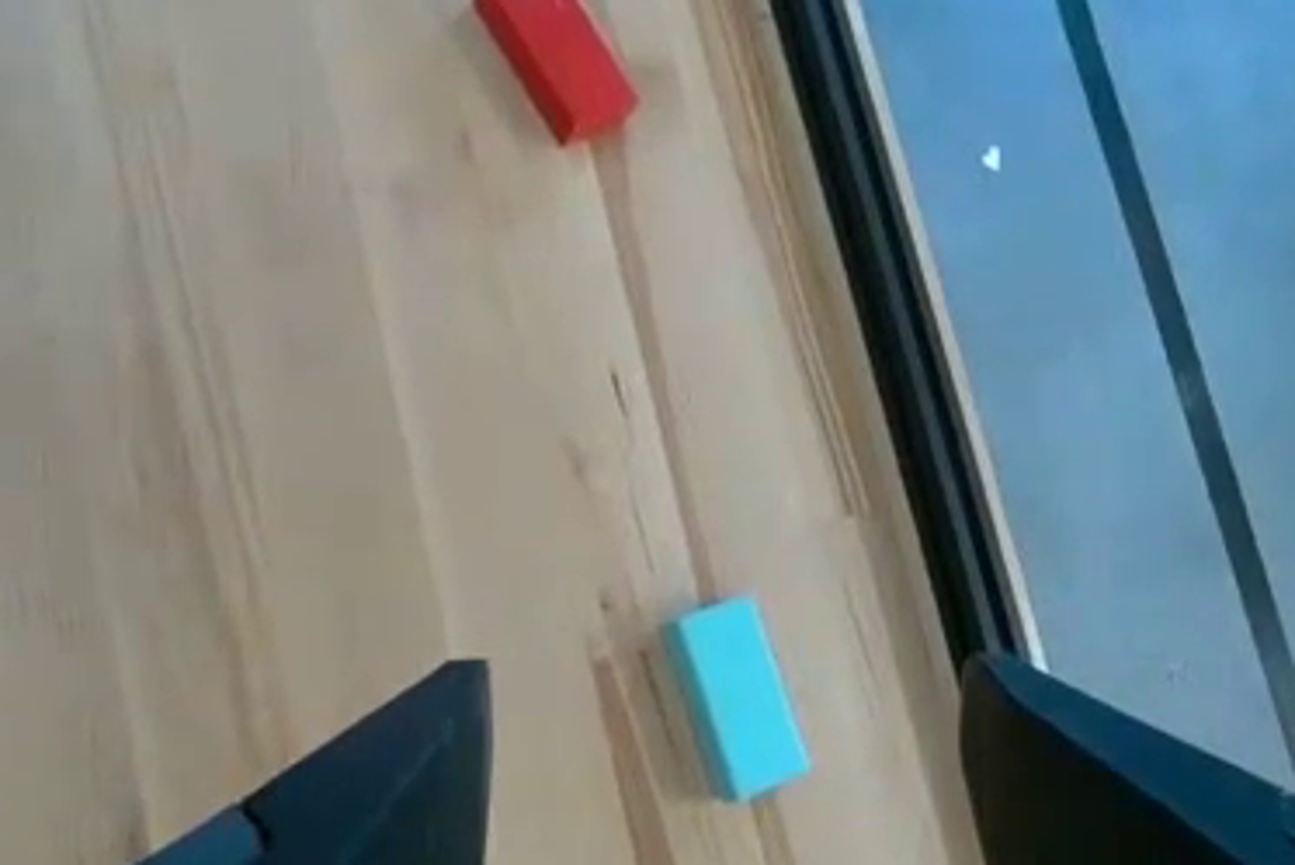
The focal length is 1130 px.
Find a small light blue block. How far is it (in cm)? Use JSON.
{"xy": [737, 699], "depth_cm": 36.2}
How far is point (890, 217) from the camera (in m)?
0.43
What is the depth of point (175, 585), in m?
0.31
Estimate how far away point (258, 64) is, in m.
0.36
